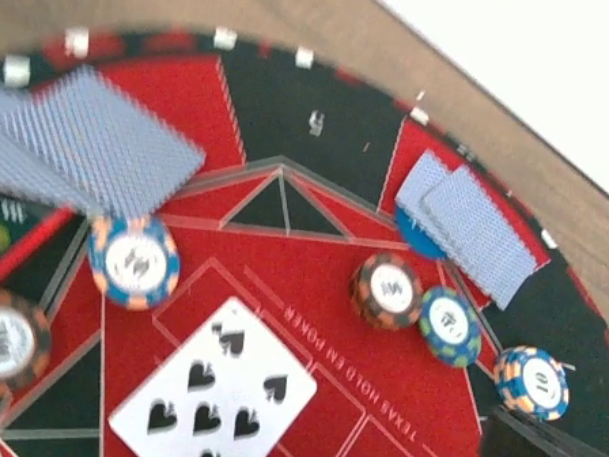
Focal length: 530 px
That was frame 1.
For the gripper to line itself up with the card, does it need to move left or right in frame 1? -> left
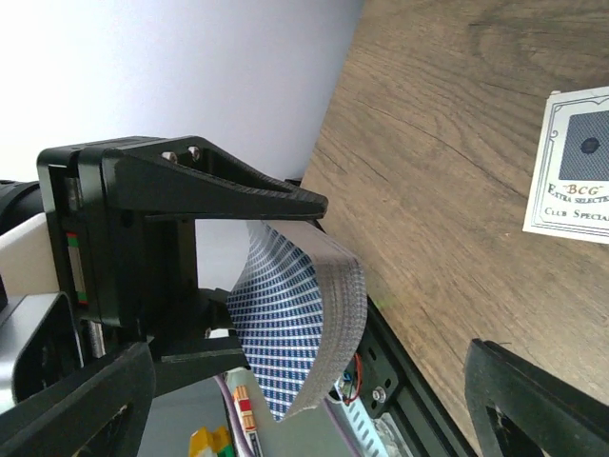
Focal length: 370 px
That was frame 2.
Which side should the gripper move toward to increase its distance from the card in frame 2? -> left
